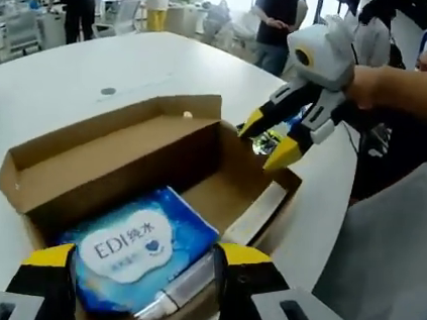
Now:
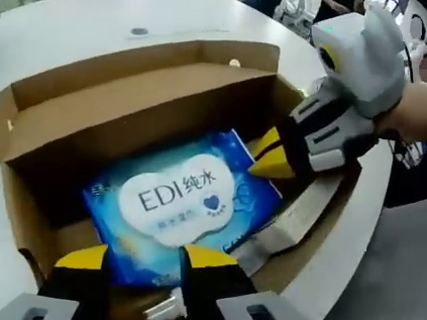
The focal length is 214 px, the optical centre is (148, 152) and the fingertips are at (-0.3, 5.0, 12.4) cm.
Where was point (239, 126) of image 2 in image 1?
[184, 175]
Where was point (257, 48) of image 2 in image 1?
[203, 100]
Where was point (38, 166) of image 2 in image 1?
[40, 219]
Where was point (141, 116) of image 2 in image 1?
[114, 172]
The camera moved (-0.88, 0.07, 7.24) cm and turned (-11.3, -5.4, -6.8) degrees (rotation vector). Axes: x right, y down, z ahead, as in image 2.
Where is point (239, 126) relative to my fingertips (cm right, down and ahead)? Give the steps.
In image 1: (184, 175)
Lens distortion: too large to triangulate
Estimated depth ≈ 24.2 cm
Right of the camera ≈ 11.2 cm
Down from the camera ≈ -3.2 cm
From the fingertips = (right, down, depth) − fingertips = (11.2, -3.2, 24.2) − (-0.3, 5.0, 12.4) = (11.5, -8.2, 11.8) cm
Is that point where the fingertips would close? no
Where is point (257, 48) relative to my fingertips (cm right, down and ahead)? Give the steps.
In image 1: (203, 100)
Lens distortion: too large to triangulate
Estimated depth ≈ 22.6 cm
Right of the camera ≈ 14.2 cm
Down from the camera ≈ -13.4 cm
From the fingertips = (right, down, depth) − fingertips = (14.2, -13.4, 22.6) − (-0.3, 5.0, 12.4) = (14.5, -18.4, 10.2) cm
Is that point where the fingertips would close? no
